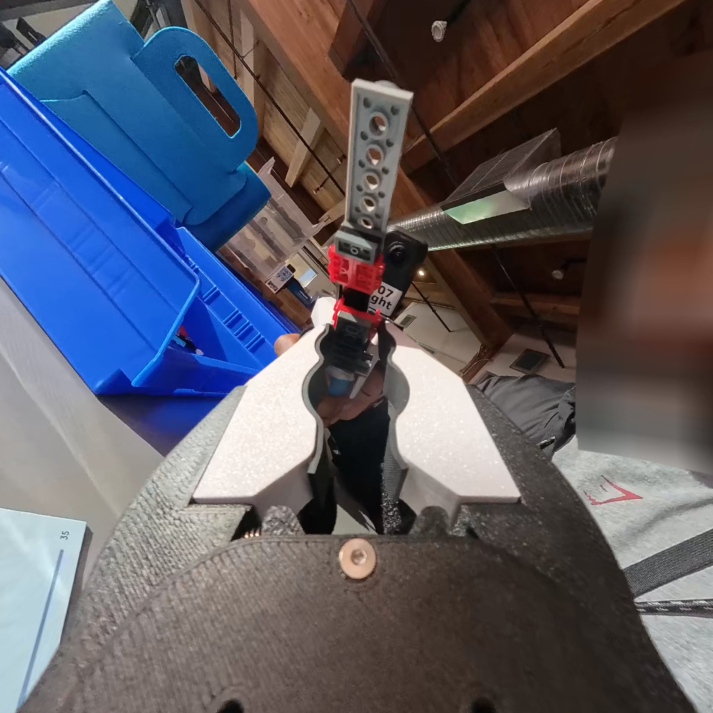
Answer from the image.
1. I need to know: is the blue parts bin seen at (96,270) nearer the camera than the long grey plate seen at (376,154) is?
no
2. Compute the depth of point (4,105) in camera coordinates.
~22.0 cm
3. Quick one: depth of point (126,400)?
~21.3 cm
